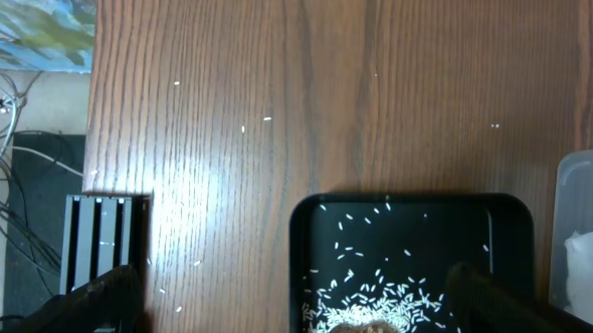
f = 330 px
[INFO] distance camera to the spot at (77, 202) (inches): 11.1
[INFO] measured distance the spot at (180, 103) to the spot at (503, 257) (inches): 12.4
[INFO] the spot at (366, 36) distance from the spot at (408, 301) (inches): 9.5
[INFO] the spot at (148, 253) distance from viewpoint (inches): 11.7
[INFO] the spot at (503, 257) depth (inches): 10.8
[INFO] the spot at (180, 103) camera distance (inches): 11.8
